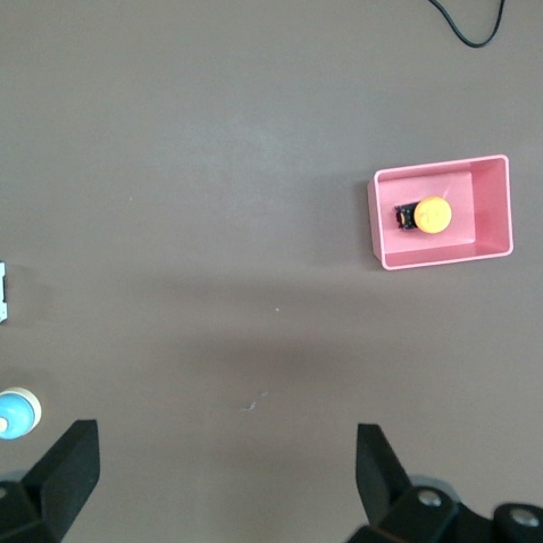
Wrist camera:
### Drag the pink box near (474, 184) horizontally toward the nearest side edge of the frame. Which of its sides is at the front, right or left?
right

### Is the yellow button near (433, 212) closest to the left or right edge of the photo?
right

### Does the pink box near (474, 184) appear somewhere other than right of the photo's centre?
no

